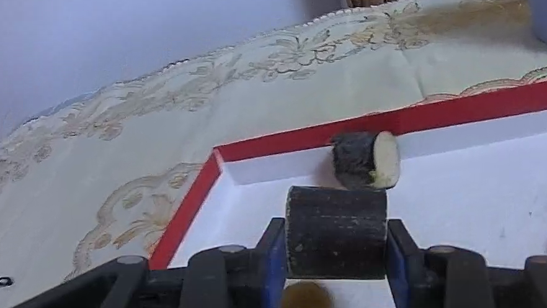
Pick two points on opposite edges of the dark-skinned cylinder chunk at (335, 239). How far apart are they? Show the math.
Actual size ≈ 2.9 cm
Edges: (335, 279), (336, 189)
Apparent size = √((336 - 335)² + (279 - 189)²) = 90 px
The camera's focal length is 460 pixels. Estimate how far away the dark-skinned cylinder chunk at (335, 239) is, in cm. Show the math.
Depth = focal length × actual size / apparent size = 460 × 2.9 / 90 = 14.8 cm
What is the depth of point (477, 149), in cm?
28.7
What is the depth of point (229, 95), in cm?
49.0
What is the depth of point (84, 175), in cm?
43.4
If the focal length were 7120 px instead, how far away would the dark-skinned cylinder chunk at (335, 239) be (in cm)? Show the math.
Depth = focal length × actual size / apparent size = 7120 × 2.9 / 90 = 229.4 cm
